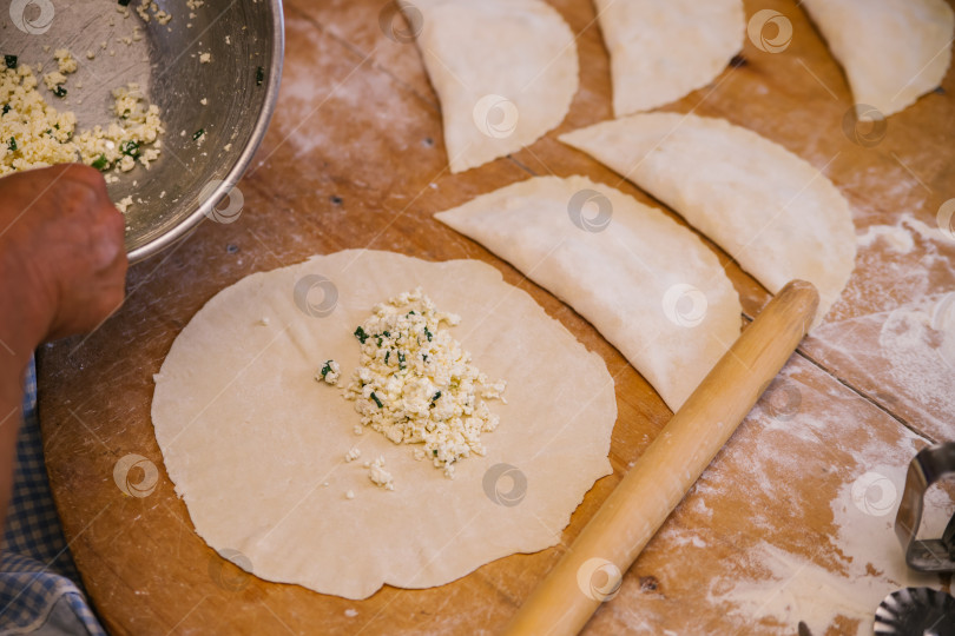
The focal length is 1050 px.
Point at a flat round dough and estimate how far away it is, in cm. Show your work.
Pixel: (308, 426)
Opposite edges: (152, 416), (608, 437)
Apparent span = sqrt((608 - 152)^2 + (437 - 416)^2) = 456 px
Physical span: about 23.9 cm
Depth = focal length * physical span / apparent span = 1050 * 23.9 / 456 = 55.0 cm
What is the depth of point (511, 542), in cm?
52.3
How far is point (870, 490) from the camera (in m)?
0.553
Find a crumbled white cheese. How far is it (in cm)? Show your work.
Pixel: (422, 381)
Opposite edges: (377, 305), (467, 456)
Apparent span = sqrt((467 - 377)^2 + (456 - 305)^2) = 176 px
Physical span: about 9.3 cm
Depth = focal length * physical span / apparent span = 1050 * 9.3 / 176 = 55.5 cm
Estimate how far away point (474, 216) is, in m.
0.644
